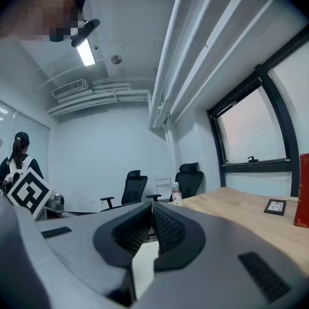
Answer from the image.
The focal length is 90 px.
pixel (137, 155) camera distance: 213 centimetres
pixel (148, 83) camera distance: 207 centimetres
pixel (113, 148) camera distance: 208 centimetres
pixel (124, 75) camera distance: 183 centimetres
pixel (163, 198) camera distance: 168 centimetres
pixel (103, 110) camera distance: 217 centimetres
